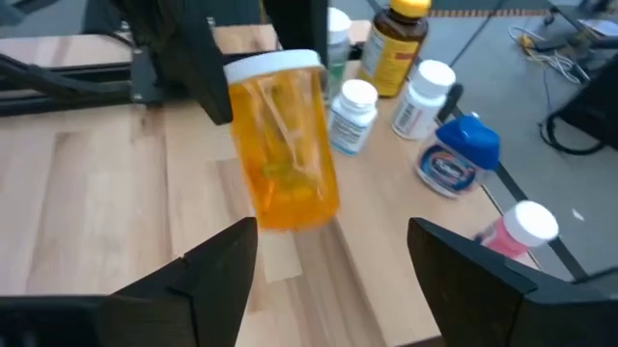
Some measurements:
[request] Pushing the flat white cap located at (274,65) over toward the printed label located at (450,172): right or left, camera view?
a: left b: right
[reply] b: right
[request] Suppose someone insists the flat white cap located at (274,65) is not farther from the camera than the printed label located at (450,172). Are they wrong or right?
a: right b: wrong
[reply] a: right
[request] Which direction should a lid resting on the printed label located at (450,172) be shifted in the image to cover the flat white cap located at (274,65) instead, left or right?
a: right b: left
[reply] b: left
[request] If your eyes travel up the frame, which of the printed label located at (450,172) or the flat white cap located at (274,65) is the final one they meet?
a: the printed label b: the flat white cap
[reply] b: the flat white cap
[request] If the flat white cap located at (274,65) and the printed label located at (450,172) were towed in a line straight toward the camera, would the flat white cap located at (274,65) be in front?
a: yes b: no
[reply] a: yes
